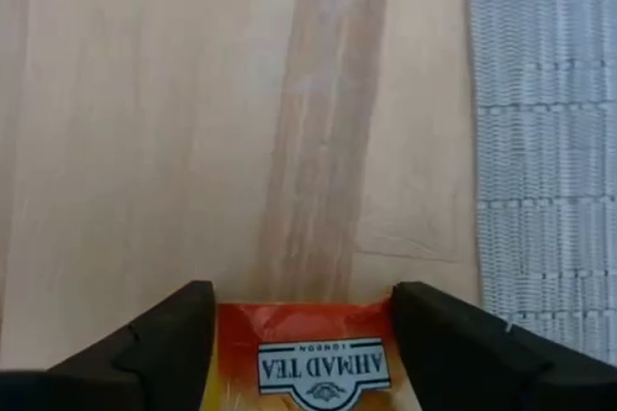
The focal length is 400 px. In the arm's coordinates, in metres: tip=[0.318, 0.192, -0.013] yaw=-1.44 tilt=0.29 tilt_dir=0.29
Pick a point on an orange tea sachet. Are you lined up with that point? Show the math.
Orange tea sachet: pixel (318, 367)
Where the gripper would land: (304, 289)
Gap right in the picture ≈ 0.003 m
Gap up in the picture ≈ -0.016 m
Picture right, in the arm's axes = (cos(yaw), sin(yaw)) = (cos(-1.44), sin(-1.44)) = (0.130, -0.991)
Picture up, in the arm's axes = (-sin(yaw), cos(yaw)) = (0.991, 0.130)
Move = gap right × picture right + gap up × picture up = 0.003 × (0.130, -0.991) + (-0.016) × (0.991, 0.130) = (-0.015, -0.005) m
Target = tip + move = (0.318, 0.192) + (-0.015, -0.005) = (0.303, 0.187) m
Length of the move = √((-0.015)² + (-0.005)²) = 0.016 m
Lined up (within 0.02 m)? 0.016 < 0.02, so yes
